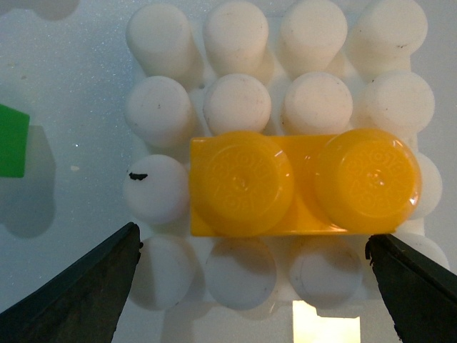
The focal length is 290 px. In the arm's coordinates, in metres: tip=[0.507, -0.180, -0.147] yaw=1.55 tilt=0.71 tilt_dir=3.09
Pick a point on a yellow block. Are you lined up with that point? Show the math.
Yellow block: pixel (353, 181)
Where the gripper would land, going straight down: (252, 235)
Offset right in the picture ≈ 0.020 m
Offset up in the picture ≈ 0.014 m
Picture right, in the arm's axes = (cos(yaw), sin(yaw)) = (cos(1.55), sin(1.55)) = (0.021, 1.000)
Picture up, in the arm's axes = (-sin(yaw), cos(yaw)) = (-1.000, 0.021)
Move = offset right × picture right + offset up × picture up = 0.020 × (0.021, 1.000) + 0.014 × (-1.000, 0.021) = (-0.014, 0.020) m
Goal = tip + move = (0.507, -0.180) + (-0.014, 0.020) = (0.493, -0.160) m
Length of the move = √((-0.014)² + 0.020²) = 0.024 m
Lined up (within 0.02 m)? 0.024 ≥ 0.02, so no
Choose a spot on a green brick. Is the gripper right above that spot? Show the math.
Green brick: pixel (15, 121)
Where the gripper would land, going straight down: (252, 235)
Offset right in the picture ≈ -0.105 m
Offset up in the picture ≈ 0.048 m
Picture right, in the arm's axes = (cos(yaw), sin(yaw)) = (cos(1.55), sin(1.55)) = (0.021, 1.000)
Picture up, in the arm's axes = (-sin(yaw), cos(yaw)) = (-1.000, 0.021)
Move = offset right × picture right + offset up × picture up = -0.105 × (0.021, 1.000) + 0.048 × (-1.000, 0.021) = (-0.050, -0.104) m
Goal = tip + move = (0.507, -0.180) + (-0.050, -0.104) = (0.457, -0.284) m
Length of the move = √((-0.050)² + (-0.104)²) = 0.115 m
Lined up (within 0.02 m)? 0.115 ≥ 0.02, so no
